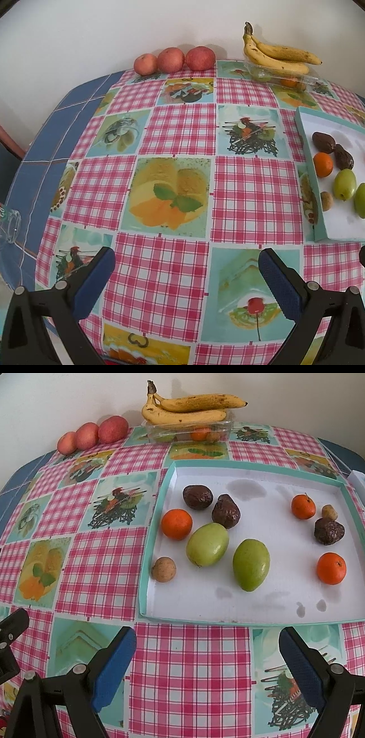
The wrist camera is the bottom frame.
Where along the depth axis is point (x=84, y=599), counting from the camera? Reply in plain English.
21.8 cm, roughly.

Where along the depth axis is point (x=111, y=453), counting from the camera? Reply in plain English.
37.8 cm, roughly.

Where along the depth axis is point (x=307, y=539), counting from the camera? Reply in plain English.
21.8 cm, roughly.

